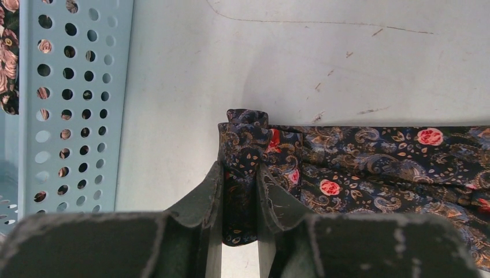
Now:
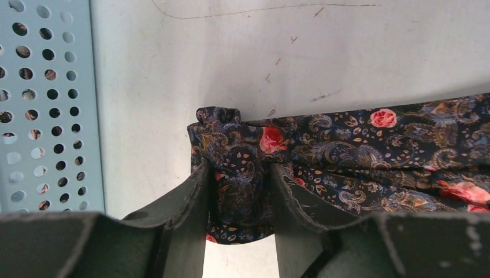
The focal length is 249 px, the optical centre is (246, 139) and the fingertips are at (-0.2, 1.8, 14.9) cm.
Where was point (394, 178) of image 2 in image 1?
[436, 193]
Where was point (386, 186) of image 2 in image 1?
[423, 195]
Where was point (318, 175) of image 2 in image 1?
[355, 181]
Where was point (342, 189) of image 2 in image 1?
[379, 195]
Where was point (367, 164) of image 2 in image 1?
[409, 177]
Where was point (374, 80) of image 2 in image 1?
[423, 100]
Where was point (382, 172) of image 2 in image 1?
[424, 186]
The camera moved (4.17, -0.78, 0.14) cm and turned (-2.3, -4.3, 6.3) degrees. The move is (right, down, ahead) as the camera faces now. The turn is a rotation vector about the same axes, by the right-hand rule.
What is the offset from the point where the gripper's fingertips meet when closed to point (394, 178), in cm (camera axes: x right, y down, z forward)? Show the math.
Same point in image 1: (436, 193)
Lens distortion: small
Corrected for the turn = (436, 193) rotated by (2.3, 4.3, -6.3) degrees = (471, 162)
Disparity in x = 471 - 394 = 77 px
Pixels from centre = 471 - 246 = 225 px
Depth = (focal length * move right - pixels from centre * move ahead) / disparity = (249 * 4.17 - 225 * 0.14) / 77 = (1038.33 - 31.5) / 77 = 1006.83 / 77 = 13.1 cm
Right of the camera = (x - centre x) * depth / focal length = (394 - 246) * 13.1 / 249 = 7.8 cm
Down from the camera = (y - centre y) * depth / focal length = (178 - 139) * 13.1 / 249 = 2.1 cm
From the fingertips = (right, down, depth) - fingertips = (7.8, 2.1, 13.1) - (-0.2, 1.8, 14.9) = (8.0, 0.3, -1.8) cm
Would closing now pinch that exact spot? no
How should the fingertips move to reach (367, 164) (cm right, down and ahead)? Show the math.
Same point in image 1: (409, 177)
Lens distortion: small
Corrected for the turn = (409, 177) rotated by (2.3, 4.3, -6.3) degrees = (439, 149)
Disparity in x = 439 - 367 = 72 px
Pixels from centre = 439 - 246 = 193 px
Depth = (focal length * move right - pixels from centre * move ahead) / disparity = (249 * 4.17 - 193 * 0.14) / 72 = (1038.33 - 27.02) / 72 = 1011.31 / 72 = 14.0 cm
Right of the camera = (x - centre x) * depth / focal length = (367 - 246) * 14.0 / 249 = 6.8 cm
Down from the camera = (y - centre y) * depth / focal length = (164 - 139) * 14.0 / 249 = 1.4 cm
From the fingertips = (right, down, depth) - fingertips = (6.8, 1.4, 14.0) - (-0.2, 1.8, 14.9) = (7.0, -0.4, -0.9) cm
Would closing now pinch that exact spot? no
